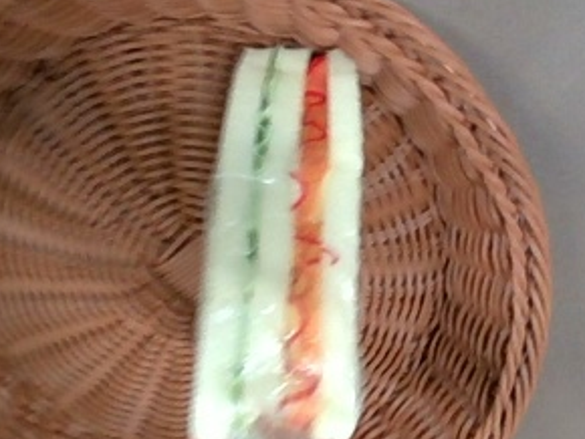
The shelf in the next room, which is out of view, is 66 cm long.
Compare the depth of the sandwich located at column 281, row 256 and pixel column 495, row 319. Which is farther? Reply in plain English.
I think pixel column 495, row 319.
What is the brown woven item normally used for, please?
Holding or carrying things
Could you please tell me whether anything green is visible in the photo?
Yes, there is a thin green strip visible.
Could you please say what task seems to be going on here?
A wrapped sandwich seems to be being picked up from or placed into a basket.
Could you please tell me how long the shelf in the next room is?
66 cm
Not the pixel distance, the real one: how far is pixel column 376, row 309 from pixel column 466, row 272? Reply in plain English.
Estimated: 0.045 m.
